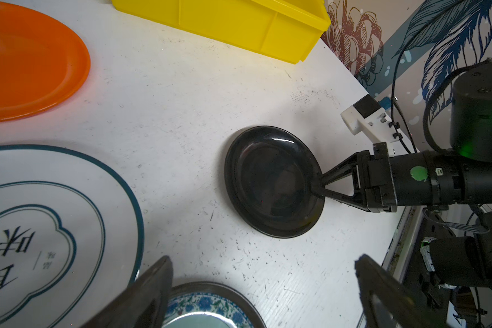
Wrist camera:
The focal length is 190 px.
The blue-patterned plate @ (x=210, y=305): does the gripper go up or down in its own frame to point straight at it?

Down

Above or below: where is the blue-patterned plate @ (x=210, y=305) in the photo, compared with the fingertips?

Below

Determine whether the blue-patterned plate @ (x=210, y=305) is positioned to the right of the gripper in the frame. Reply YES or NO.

NO

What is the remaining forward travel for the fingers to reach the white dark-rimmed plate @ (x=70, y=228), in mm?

Roughly 57 mm

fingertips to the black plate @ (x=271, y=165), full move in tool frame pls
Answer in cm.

1.2 cm to the right, 4.7 cm down and 17.8 cm forward

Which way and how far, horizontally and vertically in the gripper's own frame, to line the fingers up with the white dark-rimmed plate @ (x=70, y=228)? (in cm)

16.8 cm to the left and 3.8 cm down

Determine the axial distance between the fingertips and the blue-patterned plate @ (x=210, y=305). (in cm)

Roughly 3.7 cm

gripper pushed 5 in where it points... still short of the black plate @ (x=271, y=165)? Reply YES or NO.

YES

